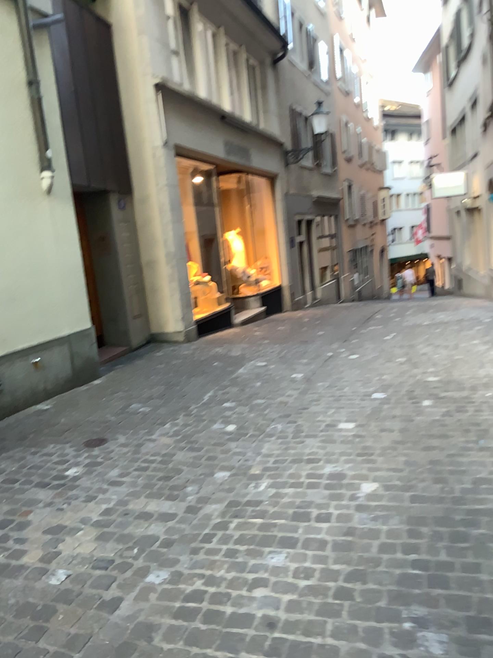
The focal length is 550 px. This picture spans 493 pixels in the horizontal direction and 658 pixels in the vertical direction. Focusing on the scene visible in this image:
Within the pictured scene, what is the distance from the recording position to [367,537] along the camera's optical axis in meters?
2.34

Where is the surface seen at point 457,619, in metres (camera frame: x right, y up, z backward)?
(0.70, -0.98, -1.81)

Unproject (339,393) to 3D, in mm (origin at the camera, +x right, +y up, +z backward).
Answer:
(777, -593, -4547)

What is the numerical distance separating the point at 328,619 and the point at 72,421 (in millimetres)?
2928

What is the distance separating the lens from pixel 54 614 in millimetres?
2064

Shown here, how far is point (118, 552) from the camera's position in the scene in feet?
7.99

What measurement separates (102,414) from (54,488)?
1.32 meters

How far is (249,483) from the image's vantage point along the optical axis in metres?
3.03

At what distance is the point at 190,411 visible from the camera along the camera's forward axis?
4402mm

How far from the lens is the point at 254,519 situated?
2619 mm

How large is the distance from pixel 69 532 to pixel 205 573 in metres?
0.80

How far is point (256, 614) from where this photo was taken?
6.39ft

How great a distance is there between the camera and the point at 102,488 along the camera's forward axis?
3.10 metres

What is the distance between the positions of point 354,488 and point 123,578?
3.98 feet

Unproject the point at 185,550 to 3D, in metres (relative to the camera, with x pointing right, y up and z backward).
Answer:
(-0.27, -1.00, -2.41)

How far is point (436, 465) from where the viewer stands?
9.68 feet

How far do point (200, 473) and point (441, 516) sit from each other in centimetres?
139
